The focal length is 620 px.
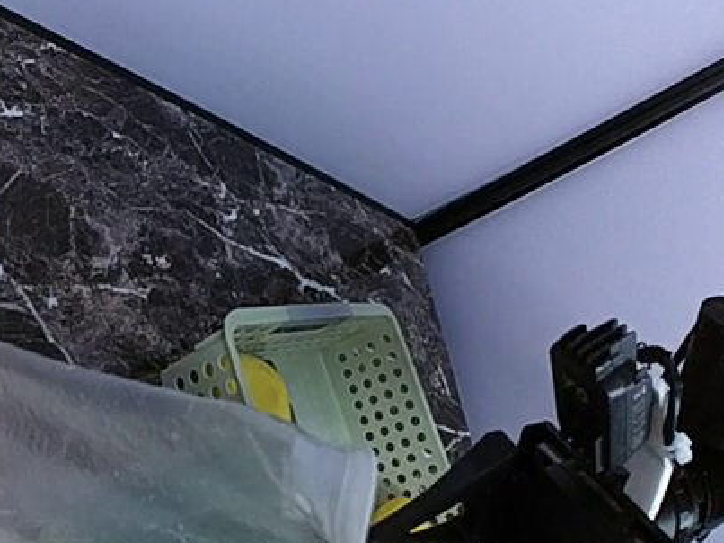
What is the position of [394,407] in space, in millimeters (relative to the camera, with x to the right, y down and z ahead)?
(28, 117, 523)

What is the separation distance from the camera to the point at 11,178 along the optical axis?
0.356m

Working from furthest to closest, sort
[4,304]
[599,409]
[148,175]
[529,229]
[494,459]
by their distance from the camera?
[529,229], [148,175], [4,304], [494,459], [599,409]

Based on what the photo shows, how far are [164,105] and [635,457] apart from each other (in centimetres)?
46.7

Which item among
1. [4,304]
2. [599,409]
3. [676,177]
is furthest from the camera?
[676,177]

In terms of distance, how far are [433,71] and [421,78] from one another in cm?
1.7

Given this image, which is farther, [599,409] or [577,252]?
[577,252]

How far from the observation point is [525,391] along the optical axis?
31.80 inches

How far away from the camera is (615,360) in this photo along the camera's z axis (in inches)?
7.63

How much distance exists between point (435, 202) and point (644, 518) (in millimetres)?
705

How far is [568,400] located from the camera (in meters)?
0.220

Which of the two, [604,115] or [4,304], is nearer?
[4,304]

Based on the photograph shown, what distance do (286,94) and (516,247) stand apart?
418mm

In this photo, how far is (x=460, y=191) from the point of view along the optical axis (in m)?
0.880

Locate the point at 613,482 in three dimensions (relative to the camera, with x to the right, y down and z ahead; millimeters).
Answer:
(104, 88, 232)

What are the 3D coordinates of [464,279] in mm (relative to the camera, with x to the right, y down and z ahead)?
(151, 12, 903)

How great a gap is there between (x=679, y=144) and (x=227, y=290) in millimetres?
628

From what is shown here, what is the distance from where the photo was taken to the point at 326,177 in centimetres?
75.4

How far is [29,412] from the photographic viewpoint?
0.211 meters

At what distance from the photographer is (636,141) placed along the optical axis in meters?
0.790

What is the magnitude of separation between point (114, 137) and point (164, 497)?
33.7 cm

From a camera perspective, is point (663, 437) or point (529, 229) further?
point (529, 229)

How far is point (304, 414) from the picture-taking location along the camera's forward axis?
1.655ft
